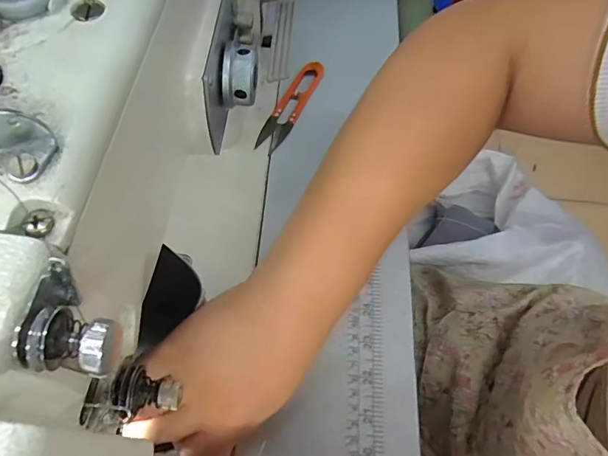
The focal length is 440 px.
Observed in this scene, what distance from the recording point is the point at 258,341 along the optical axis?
245 millimetres

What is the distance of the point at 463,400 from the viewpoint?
0.455 metres

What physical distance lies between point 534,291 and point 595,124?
324 millimetres

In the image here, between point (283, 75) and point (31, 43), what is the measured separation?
241 mm

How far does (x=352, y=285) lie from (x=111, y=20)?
177mm

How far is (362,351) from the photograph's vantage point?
333mm

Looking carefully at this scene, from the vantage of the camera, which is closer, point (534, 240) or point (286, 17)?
point (286, 17)

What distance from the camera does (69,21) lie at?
15.1 centimetres

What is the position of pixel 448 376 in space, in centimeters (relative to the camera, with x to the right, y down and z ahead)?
(15.4, 15.9, 48.0)

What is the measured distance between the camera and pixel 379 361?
0.330 metres

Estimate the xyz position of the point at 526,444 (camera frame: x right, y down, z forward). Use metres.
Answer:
(0.155, 0.151, 0.318)

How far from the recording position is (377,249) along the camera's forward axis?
0.259 metres

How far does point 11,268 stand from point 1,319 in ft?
0.043

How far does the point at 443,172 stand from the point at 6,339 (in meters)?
0.224

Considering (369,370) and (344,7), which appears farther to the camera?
(344,7)

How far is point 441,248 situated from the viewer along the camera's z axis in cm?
85.1

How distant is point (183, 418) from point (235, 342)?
0.171 feet

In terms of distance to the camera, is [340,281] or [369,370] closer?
[340,281]

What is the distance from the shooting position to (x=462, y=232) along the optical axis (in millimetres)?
1128

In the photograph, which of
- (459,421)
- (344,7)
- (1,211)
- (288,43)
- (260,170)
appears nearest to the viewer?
(1,211)

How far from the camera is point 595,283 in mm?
962

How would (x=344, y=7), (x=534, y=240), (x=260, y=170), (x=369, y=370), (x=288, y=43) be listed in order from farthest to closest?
(x=534, y=240), (x=344, y=7), (x=260, y=170), (x=288, y=43), (x=369, y=370)

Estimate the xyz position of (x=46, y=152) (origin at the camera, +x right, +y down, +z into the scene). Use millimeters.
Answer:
(-76, -22, 124)
